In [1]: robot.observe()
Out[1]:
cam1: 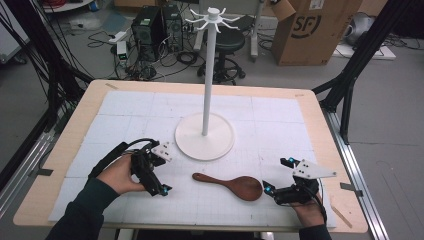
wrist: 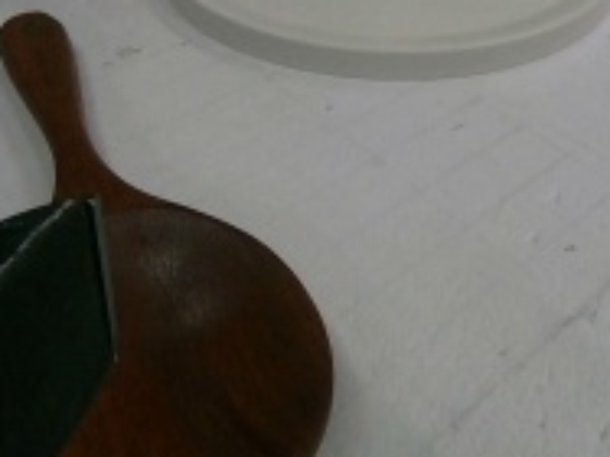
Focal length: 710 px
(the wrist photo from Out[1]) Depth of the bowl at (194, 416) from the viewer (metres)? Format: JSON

{"answer_m": 0.151}

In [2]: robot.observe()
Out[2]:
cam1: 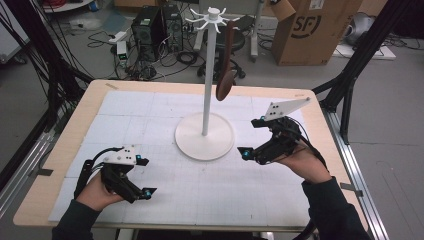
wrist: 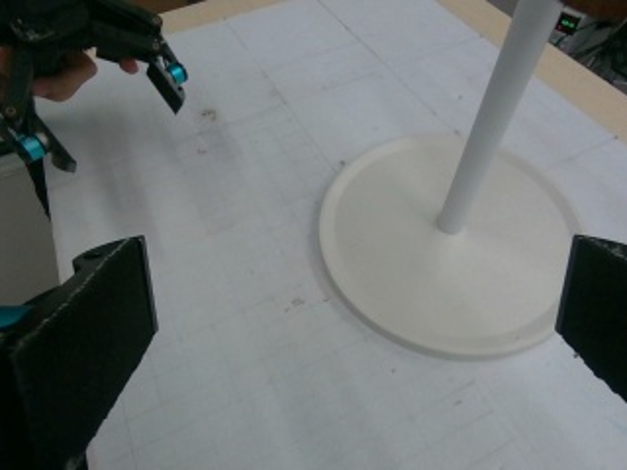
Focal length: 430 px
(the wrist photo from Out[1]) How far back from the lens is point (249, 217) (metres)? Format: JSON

{"answer_m": 0.208}

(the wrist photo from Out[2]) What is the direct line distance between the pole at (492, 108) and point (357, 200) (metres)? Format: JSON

{"answer_m": 0.135}

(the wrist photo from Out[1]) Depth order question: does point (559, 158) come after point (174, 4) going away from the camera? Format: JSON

{"answer": false}

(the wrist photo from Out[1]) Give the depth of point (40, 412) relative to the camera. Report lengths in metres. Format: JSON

{"answer_m": 0.079}

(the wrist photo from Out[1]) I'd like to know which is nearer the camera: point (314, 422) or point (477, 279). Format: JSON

{"answer": "point (314, 422)"}

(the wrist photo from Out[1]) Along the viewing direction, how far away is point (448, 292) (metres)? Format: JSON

{"answer_m": 0.185}

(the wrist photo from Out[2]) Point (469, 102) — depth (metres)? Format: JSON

{"answer_m": 0.437}

